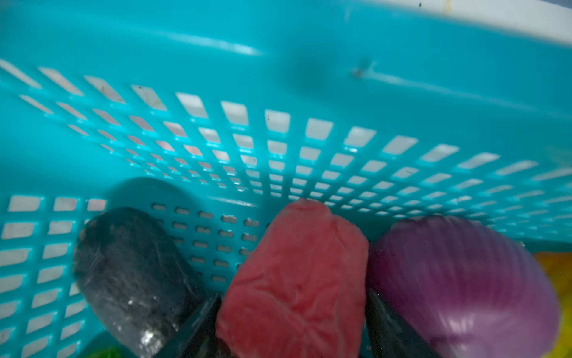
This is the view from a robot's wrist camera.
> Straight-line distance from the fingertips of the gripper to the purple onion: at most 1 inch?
No.
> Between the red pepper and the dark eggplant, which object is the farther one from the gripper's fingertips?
The dark eggplant.
